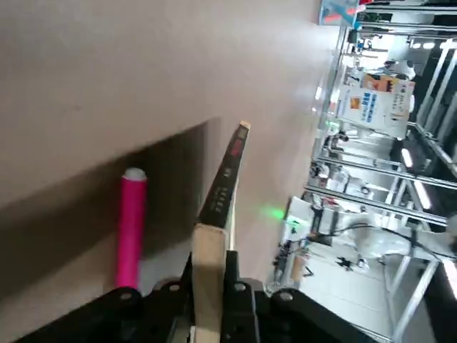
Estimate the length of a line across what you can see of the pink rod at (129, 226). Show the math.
Real size ≈ 1.8 cm
Opposite edges: (118, 226), (143, 228)
Apparent size = sqrt((143 - 118)^2 + (228 - 226)^2) = 25 px
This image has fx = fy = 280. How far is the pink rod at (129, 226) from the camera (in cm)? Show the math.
Distance from the camera = focal length * real size / apparent size = 280 * 1.8 / 25 = 20.2 cm
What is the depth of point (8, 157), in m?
0.122
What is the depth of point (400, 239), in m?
1.031
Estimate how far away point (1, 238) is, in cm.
12.7
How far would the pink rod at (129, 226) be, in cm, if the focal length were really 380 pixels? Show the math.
Distance from the camera = focal length * real size / apparent size = 380 * 1.8 / 25 = 27.4 cm
